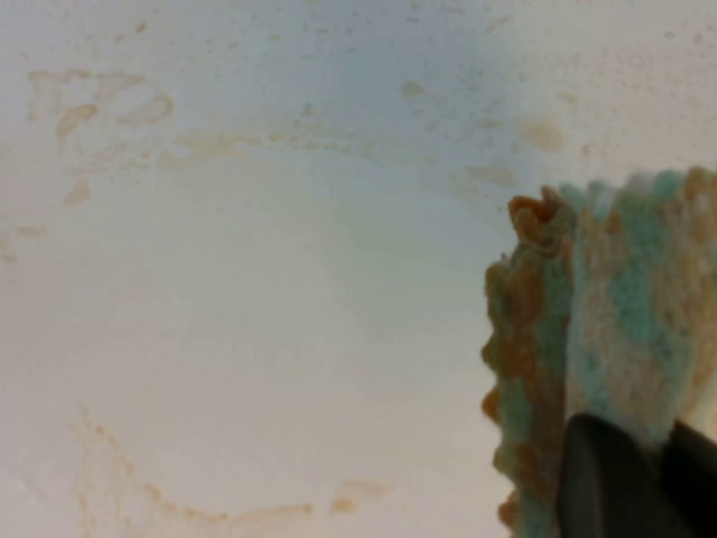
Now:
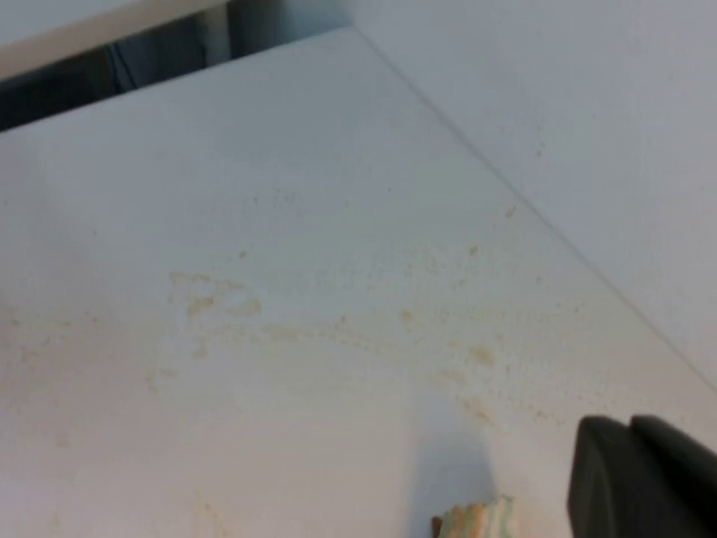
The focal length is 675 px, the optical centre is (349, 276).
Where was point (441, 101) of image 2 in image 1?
out of view
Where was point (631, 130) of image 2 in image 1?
out of view
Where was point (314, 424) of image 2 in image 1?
[270, 282]
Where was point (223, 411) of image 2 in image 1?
[123, 280]
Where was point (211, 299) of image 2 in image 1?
[93, 106]
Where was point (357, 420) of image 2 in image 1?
[341, 268]
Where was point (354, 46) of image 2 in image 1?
out of view
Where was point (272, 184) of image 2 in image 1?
out of view
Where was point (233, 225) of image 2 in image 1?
out of view
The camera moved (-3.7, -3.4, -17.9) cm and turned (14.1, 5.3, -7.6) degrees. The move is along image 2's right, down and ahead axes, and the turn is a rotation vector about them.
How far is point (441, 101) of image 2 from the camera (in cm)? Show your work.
Same point in image 1: out of view, so can't triangulate
Estimated depth ≈ 62.1 cm
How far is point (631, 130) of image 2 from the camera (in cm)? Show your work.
Same point in image 1: out of view, so can't triangulate
Estimated depth ≈ 46.6 cm
